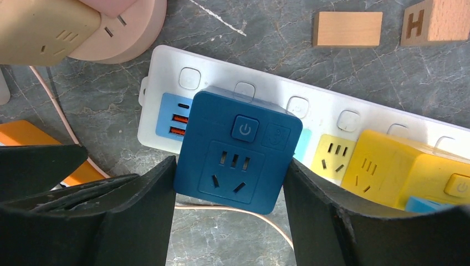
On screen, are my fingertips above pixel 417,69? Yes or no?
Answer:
no
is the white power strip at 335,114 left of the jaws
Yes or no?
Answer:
no
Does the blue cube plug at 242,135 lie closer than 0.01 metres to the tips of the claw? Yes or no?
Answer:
no
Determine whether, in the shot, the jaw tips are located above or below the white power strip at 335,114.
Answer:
below
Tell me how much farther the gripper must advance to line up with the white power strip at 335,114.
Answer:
roughly 4.5 centimetres
